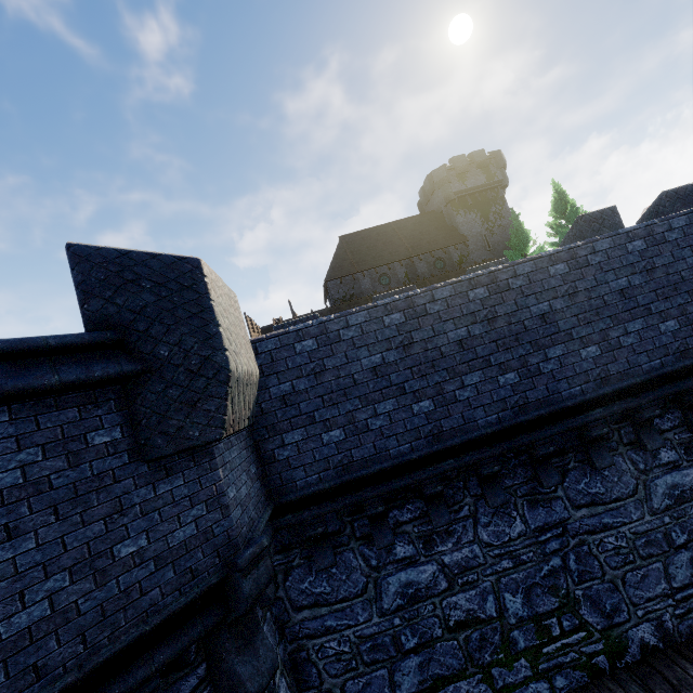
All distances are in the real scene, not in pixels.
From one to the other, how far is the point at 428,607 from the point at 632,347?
555cm

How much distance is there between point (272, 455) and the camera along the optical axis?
5.37 meters

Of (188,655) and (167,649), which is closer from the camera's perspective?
(167,649)

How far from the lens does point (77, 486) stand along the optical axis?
2828 mm

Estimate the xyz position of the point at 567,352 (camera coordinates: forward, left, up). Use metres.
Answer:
(5.81, -3.71, -0.10)

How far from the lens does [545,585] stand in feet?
19.1

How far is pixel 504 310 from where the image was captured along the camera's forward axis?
584 centimetres

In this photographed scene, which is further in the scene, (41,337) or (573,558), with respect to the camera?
(573,558)

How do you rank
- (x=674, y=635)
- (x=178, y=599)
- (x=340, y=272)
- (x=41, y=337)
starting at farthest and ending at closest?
(x=340, y=272)
(x=674, y=635)
(x=178, y=599)
(x=41, y=337)

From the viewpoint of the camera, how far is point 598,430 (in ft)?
19.1

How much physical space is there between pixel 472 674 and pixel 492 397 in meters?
4.48

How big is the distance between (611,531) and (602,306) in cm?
388

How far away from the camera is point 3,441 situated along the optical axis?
2.60m

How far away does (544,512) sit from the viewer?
5.98 m

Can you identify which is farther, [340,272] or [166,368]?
[340,272]

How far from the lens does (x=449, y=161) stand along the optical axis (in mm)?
36844

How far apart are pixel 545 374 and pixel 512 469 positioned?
1752 millimetres

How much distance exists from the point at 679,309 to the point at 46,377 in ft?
28.9

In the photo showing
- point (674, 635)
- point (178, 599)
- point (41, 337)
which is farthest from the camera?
point (674, 635)

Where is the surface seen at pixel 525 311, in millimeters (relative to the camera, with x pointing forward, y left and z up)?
(5855, -3028, 595)

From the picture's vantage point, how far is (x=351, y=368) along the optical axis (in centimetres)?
559

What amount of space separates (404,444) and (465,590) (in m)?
2.73

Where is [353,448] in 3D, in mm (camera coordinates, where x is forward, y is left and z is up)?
(5441, -111, -1607)
